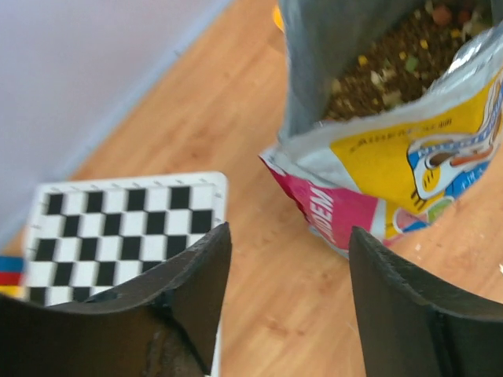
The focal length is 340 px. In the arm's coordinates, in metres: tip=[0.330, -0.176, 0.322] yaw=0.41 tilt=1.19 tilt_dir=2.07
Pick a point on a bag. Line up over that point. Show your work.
Bag: pixel (373, 172)
Going straight down, the gripper lands at: (341, 274)
Error right in the image ≈ 0.039 m
Error up in the image ≈ 0.045 m
Image right, in the arm's axes = (cos(yaw), sin(yaw)) = (cos(0.41), sin(0.41)) = (0.917, 0.399)
Image up, in the arm's axes = (-sin(yaw), cos(yaw)) = (-0.399, 0.917)
Move = error right × image right + error up × image up = 0.039 × (0.917, 0.399) + 0.045 × (-0.399, 0.917) = (0.018, 0.057) m
New position = tip + move = (0.330, -0.176) + (0.018, 0.057) = (0.348, -0.119) m
Distance to move = √(0.018² + 0.057²) = 0.060 m
Already lined up (within 0.02 m)? 0.060 ≥ 0.02, so no
